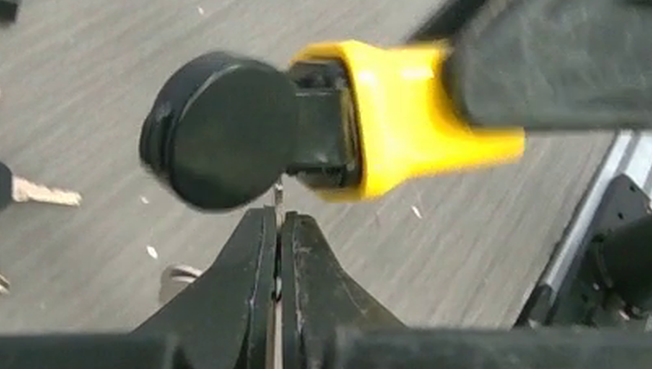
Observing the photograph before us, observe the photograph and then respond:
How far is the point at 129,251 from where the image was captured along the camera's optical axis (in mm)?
357

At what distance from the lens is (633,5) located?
12.5 cm

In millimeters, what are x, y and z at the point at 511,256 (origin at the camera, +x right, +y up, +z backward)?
(129, -49, -503)

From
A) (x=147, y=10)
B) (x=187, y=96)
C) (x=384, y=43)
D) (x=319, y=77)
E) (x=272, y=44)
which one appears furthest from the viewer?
(x=384, y=43)

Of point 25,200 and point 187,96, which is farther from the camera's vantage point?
point 25,200

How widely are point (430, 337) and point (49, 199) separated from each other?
0.339 m

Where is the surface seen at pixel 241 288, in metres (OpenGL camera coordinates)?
(-0.012, -0.014, -0.098)

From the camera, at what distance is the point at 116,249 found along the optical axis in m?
0.354

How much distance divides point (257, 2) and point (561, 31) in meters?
0.386

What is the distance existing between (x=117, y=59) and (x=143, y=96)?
0.028 meters

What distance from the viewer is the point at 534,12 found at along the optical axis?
4.74 inches

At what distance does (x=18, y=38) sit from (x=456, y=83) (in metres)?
0.326

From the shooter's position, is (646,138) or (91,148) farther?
(646,138)

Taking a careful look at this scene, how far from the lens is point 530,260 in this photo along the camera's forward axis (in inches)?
20.14

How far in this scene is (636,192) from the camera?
0.594m

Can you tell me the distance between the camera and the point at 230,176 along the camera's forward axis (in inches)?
4.02

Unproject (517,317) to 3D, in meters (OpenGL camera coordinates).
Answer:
(0.130, -0.090, -0.491)

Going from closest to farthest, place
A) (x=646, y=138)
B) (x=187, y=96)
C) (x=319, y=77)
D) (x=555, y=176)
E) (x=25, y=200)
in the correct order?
(x=187, y=96) → (x=319, y=77) → (x=25, y=200) → (x=555, y=176) → (x=646, y=138)

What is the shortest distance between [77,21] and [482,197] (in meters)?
0.300

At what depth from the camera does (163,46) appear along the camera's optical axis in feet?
1.391

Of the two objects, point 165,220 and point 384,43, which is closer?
point 165,220

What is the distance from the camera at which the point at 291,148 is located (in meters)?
0.109

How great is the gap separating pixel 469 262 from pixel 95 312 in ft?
0.823
